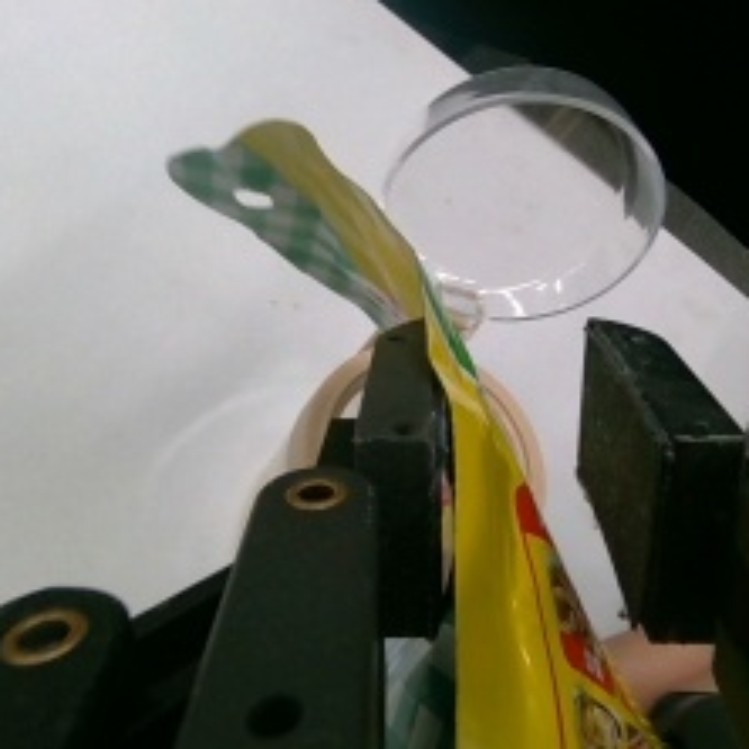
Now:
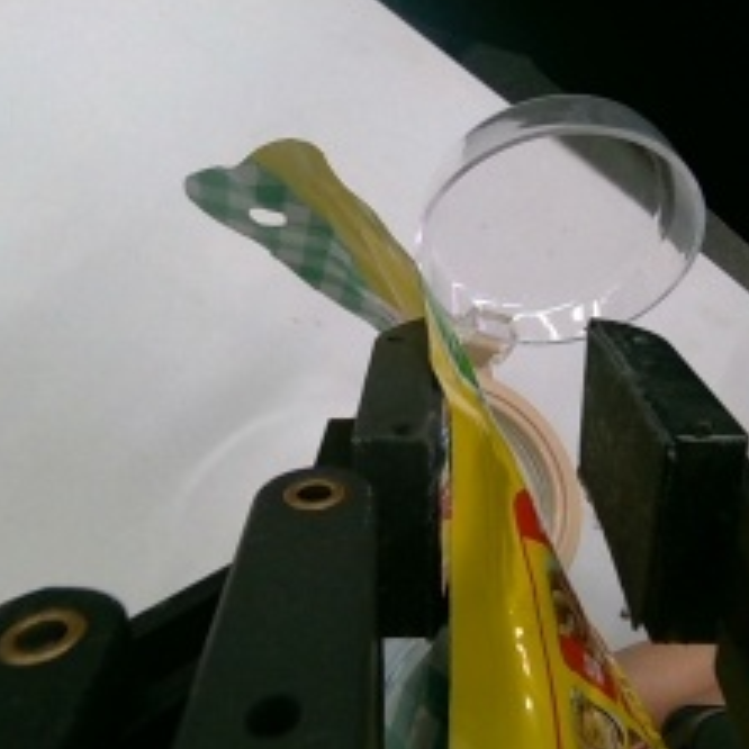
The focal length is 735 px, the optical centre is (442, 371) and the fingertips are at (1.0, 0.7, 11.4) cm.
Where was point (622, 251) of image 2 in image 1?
[587, 228]
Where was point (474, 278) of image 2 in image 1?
[439, 253]
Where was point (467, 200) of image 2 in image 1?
[429, 172]
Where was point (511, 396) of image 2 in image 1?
[486, 379]
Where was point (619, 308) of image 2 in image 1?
[582, 285]
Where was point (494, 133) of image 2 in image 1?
[454, 102]
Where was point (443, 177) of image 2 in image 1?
[403, 146]
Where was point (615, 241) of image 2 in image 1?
[580, 218]
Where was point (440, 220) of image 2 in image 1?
[402, 193]
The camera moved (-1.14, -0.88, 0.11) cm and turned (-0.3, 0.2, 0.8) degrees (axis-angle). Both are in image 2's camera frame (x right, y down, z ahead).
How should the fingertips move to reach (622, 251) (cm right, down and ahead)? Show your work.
Match in image 1: (587, 228)
Lens distortion: small
Corrected for the turn = (587, 228) rotated by (0.3, -0.2, -0.8) degrees = (582, 222)
Parallax in x = 582 - 622 = -40 px
Pixels from centre = 582 - 442 = 140 px
Depth = (focal length * move right - pixels from centre * move ahead) / parallax = (735 * (-1.14) - 140 * 0.11) / (-40) = (-837.9 - 15.4) / (-40) = -853.3 / (-40) = 21.3 cm
Right of the camera = (x - centre x) * depth / focal length = (622 - 442) * 21.3 / 735 = 5.2 cm
Down from the camera = (y - centre y) * depth / focal length = (251 - 371) * 21.3 / 735 = -3.5 cm
Offset = (right, down, depth) - fingertips = (5.2, -3.5, 21.3) - (1.0, 0.7, 11.4) = (4.2, -4.2, 9.9) cm
If I closed now, would that point be between the fingertips? no
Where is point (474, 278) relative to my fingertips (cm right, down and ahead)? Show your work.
Match in image 1: (439, 253)
Lens distortion: small
Corrected for the turn = (439, 253) rotated by (0.3, -0.2, -0.8) degrees = (435, 249)
Parallax in x = 435 - 474 = -39 px
Pixels from centre = 435 - 442 = -7 px
Depth = (focal length * move right - pixels from centre * move ahead) / parallax = (735 * (-1.14) - (-7) * 0.11) / (-39) = (-837.9 - (-0.77)) / (-39) = -837.13 / (-39) = 21.5 cm
Right of the camera = (x - centre x) * depth / focal length = (474 - 442) * 21.5 / 735 = 0.9 cm
Down from the camera = (y - centre y) * depth / focal length = (278 - 371) * 21.5 / 735 = -2.7 cm
Offset = (right, down, depth) - fingertips = (0.9, -2.7, 21.5) - (1.0, 0.7, 11.4) = (-0.1, -3.4, 10.1) cm
If I closed now, would that point be between the fingertips? no
